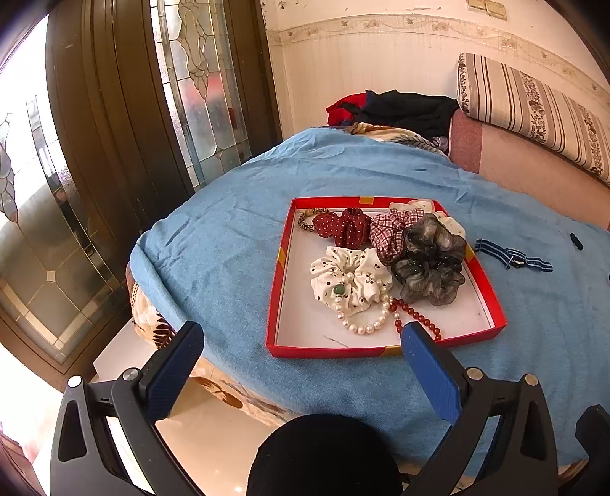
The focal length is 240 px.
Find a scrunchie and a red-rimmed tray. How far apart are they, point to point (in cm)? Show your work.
Scrunchie: at (333, 269), depth ≈ 26.5 cm
Red-rimmed tray: at (301, 327), depth ≈ 24.7 cm
Offset across the image ≈ 7.2 cm
Depth offset = 26.5 − 24.7 = 1.8 cm
Total distance = √(offset across the image² + depth offset²) = √(7.2² + 1.8²) = 7.4 cm
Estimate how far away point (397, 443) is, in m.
0.152
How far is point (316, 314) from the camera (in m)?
0.257
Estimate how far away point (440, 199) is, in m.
0.426
